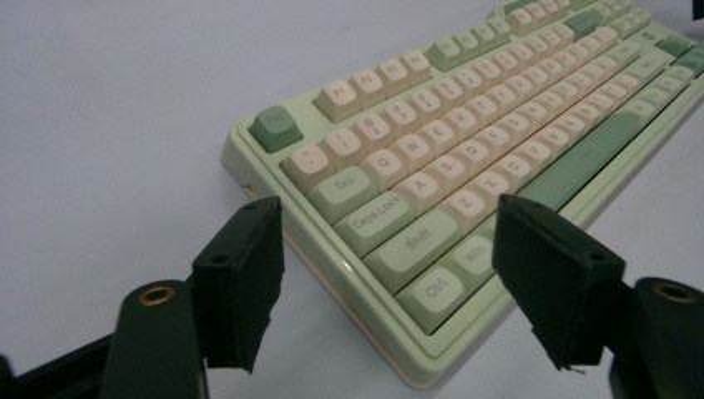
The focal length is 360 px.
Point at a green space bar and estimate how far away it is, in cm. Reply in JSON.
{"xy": [558, 183], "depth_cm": 17.3}
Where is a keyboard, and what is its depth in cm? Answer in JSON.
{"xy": [528, 107], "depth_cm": 20.6}
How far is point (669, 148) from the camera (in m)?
0.24
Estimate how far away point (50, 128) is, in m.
0.20
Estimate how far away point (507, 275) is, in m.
0.09
